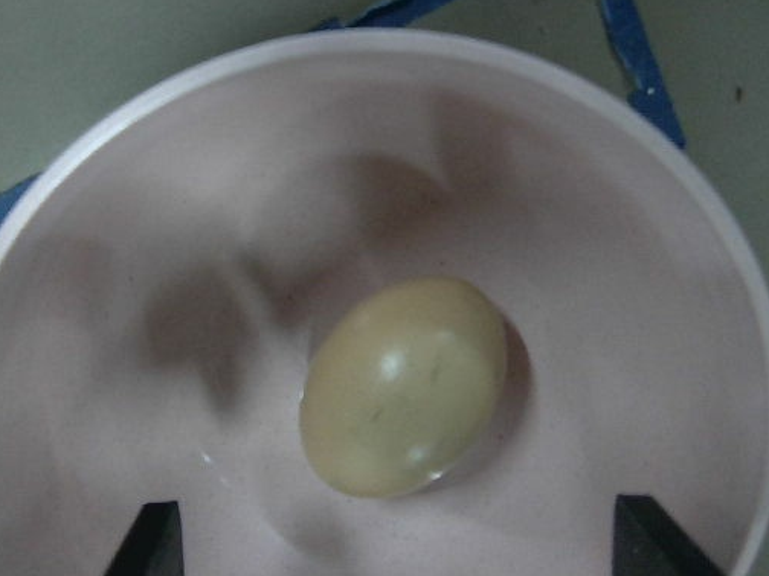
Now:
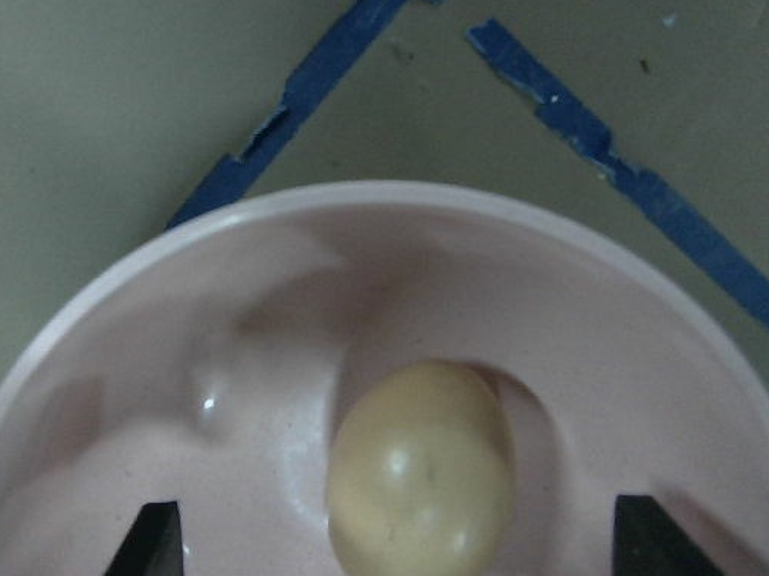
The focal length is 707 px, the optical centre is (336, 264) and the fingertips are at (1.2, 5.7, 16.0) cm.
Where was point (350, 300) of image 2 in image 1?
[395, 202]
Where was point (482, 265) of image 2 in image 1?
[536, 199]
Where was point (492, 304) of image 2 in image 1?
[529, 249]
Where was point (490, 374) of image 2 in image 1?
[499, 313]
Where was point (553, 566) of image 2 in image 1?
[480, 505]
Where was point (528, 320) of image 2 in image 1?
[559, 275]
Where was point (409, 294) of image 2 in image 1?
[453, 216]
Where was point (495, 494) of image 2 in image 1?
[477, 414]
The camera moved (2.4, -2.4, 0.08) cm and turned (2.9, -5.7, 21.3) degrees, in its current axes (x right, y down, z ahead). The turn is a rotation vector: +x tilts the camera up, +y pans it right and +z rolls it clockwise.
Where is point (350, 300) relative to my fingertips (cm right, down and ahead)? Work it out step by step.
Same point in image 1: (395, 202)
Lens distortion: small
With the camera's turn undone = (395, 202) rotated by (-2.9, 5.7, -21.3) degrees = (444, 206)
Parallax in x = 444 - 350 = 94 px
Pixels from centre = 444 - 336 = 108 px
Depth = (focal length × move right - pixels from centre × move ahead) / parallax = (707 × 2.4 - 108 × 0.08) / 94 = (1696.8 - 8.64) / 94 = 1688.16 / 94 = 18.0 cm
Right of the camera = (x - centre x) × depth / focal length = (350 - 336) × 18.0 / 707 = 0.4 cm
Down from the camera = (y - centre y) × depth / focal length = (300 - 264) × 18.0 / 707 = 0.9 cm
Offset = (right, down, depth) - fingertips = (0.4, 0.9, 18.0) - (1.2, 5.7, 16.0) = (-0.8, -4.8, 2.0) cm
Would closing now pinch that exact spot? no
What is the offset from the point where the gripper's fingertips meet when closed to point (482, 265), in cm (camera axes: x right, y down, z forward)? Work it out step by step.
Same point in image 1: (536, 199)
Lens distortion: small
With the camera's turn undone = (536, 199) rotated by (-2.9, 5.7, -21.3) degrees = (579, 150)
Parallax in y = 150 - 265 = -115 px
Pixels from centre = 150 - 264 = -114 px
Depth = (focal length × move down - pixels from centre × move ahead) / parallax = (707 × (-2.4) - (-114) × 0.08) / (-115) = (-1696.8 - (-9.12)) / (-115) = -1687.68 / (-115) = 14.7 cm
Right of the camera = (x - centre x) × depth / focal length = (482 - 336) × 14.7 / 707 = 3.0 cm
Down from the camera = (y - centre y) × depth / focal length = (265 - 264) × 14.7 / 707 = 0.0 cm
Offset = (right, down, depth) - fingertips = (3.0, 0.0, 14.7) - (1.2, 5.7, 16.0) = (1.8, -5.7, -1.3) cm
Would closing now pinch that exact spot? no
